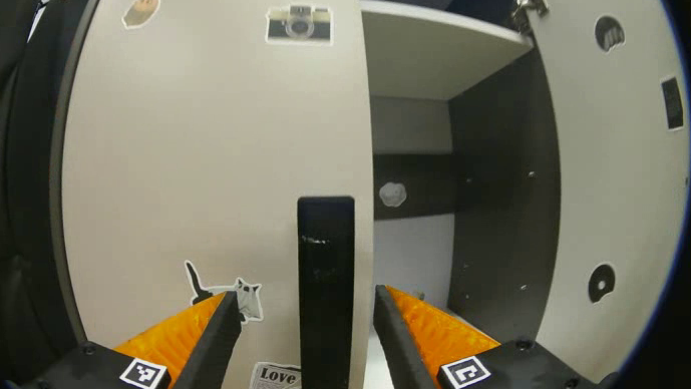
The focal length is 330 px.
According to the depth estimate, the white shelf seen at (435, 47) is thirteen inches from the camera.
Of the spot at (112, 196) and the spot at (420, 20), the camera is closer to the spot at (112, 196).
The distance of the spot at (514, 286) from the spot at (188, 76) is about nineteen inches.
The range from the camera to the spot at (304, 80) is eight inches.
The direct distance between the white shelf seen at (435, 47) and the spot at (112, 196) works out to fifteen inches.
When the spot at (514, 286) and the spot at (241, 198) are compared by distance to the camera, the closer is the spot at (241, 198).
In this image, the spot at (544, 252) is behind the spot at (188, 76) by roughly five inches.
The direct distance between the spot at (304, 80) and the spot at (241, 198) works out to four inches.
